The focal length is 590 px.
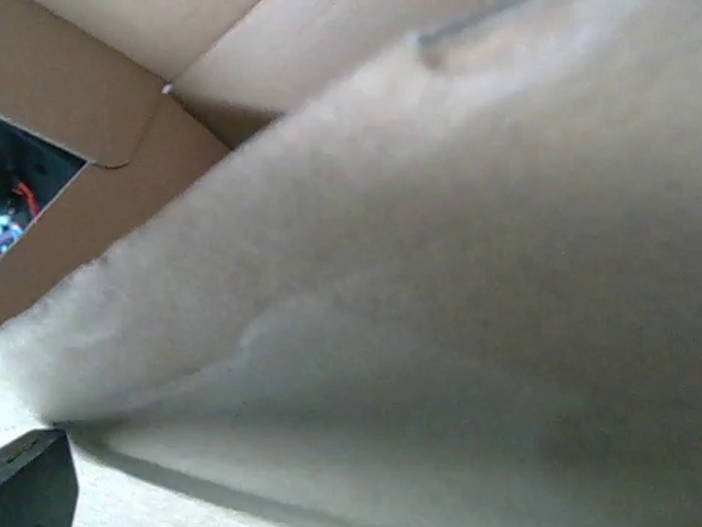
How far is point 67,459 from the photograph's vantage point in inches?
3.85

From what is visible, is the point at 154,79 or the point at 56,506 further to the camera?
the point at 154,79

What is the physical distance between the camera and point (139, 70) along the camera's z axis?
260 millimetres

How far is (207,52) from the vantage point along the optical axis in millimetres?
257

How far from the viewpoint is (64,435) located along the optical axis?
93mm

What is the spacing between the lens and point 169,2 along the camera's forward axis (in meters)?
0.23

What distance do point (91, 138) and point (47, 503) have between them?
0.573ft

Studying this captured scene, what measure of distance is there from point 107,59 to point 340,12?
0.10 m

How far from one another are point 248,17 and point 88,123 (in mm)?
80

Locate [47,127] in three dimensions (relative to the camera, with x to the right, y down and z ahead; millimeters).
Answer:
(-117, -52, 215)

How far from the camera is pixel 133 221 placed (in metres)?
0.23

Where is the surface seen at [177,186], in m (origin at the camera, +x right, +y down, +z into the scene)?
(-0.077, -0.034, 0.254)

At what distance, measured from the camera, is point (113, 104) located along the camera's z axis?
24.3 cm

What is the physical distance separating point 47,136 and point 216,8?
0.282ft

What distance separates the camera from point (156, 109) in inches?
10.29
